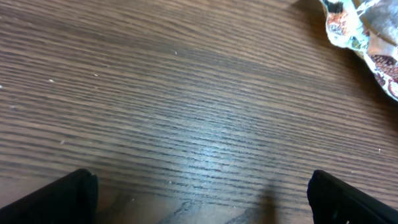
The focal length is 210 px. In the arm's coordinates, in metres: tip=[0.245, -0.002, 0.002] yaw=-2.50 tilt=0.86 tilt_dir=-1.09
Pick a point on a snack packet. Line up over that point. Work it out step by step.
Snack packet: at (369, 33)
Spot straight below the gripper: (187, 183)
Offset right in the image ≈ 0.129 m
Offset up in the image ≈ 0.104 m
Image right, in the arm's axes = (cos(yaw), sin(yaw)) = (cos(-2.50), sin(-2.50)) = (-0.801, -0.598)
Image up, in the arm's axes = (-sin(yaw), cos(yaw)) = (0.598, -0.801)
Move = offset right × image right + offset up × image up = 0.129 × (-0.801, -0.598) + 0.104 × (0.598, -0.801) = (-0.041, -0.160) m
Target = tip + move = (0.245, -0.002) + (-0.041, -0.160) = (0.204, -0.162) m
Distance to move = √((-0.041)² + (-0.160)²) = 0.165 m
Lined up to begin with (within 0.02 m)? 0.165 ≥ 0.02, so no
